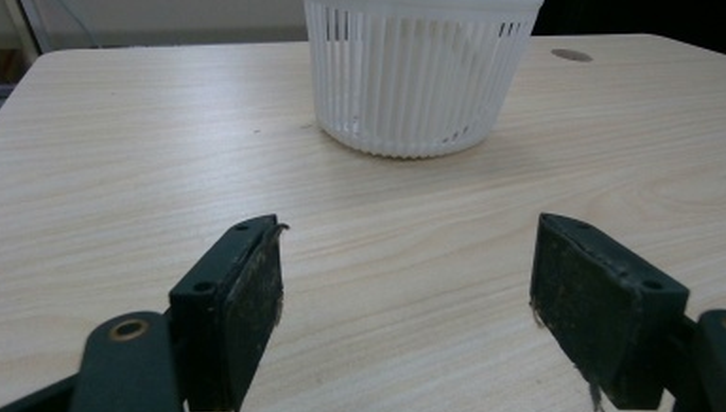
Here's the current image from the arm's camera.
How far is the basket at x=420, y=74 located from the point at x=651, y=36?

68.2 centimeters

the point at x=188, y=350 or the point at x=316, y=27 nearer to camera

the point at x=188, y=350

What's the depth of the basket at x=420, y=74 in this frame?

21.9 centimeters

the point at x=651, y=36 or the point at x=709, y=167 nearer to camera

the point at x=709, y=167

